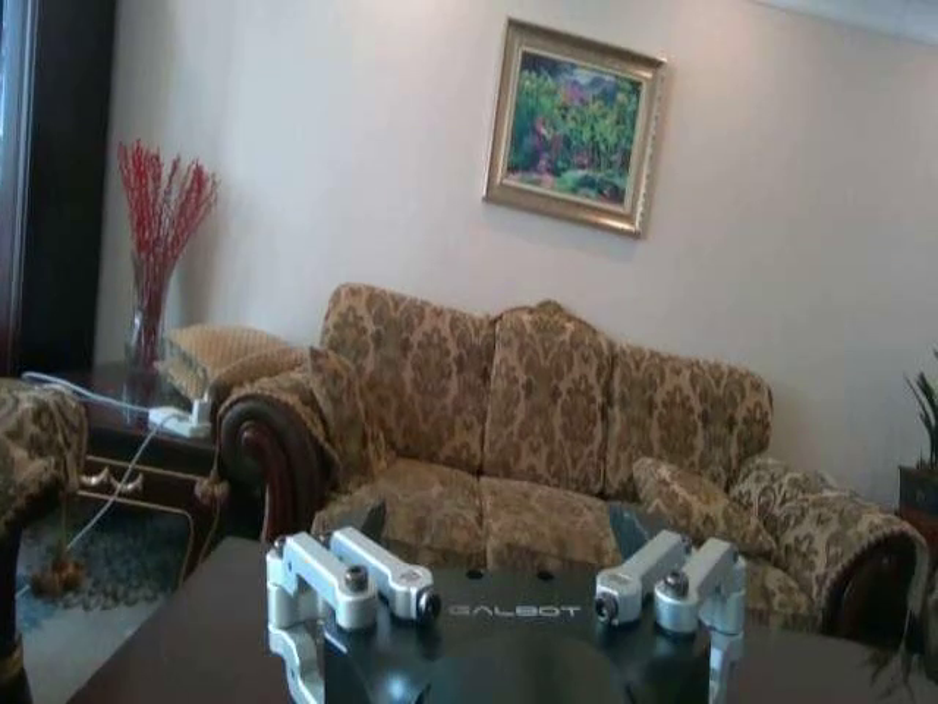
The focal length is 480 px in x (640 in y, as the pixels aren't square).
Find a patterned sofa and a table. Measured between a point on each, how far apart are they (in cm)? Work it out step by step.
Patterned sofa: pixel (541, 424), depth ≈ 201.6 cm
Table: pixel (176, 644), depth ≈ 69.7 cm
Difference across the image ≈ 73.5 cm
Depth difference = 201.6 - 69.7 = 131.9 cm
Straight-line distance = sqrt(difference across the image^2 + depth difference^2) = sqrt(73.5^2 + 131.9^2) = 151.0 cm
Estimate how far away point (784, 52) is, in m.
2.302
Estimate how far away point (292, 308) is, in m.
2.288
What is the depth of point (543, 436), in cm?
200.9
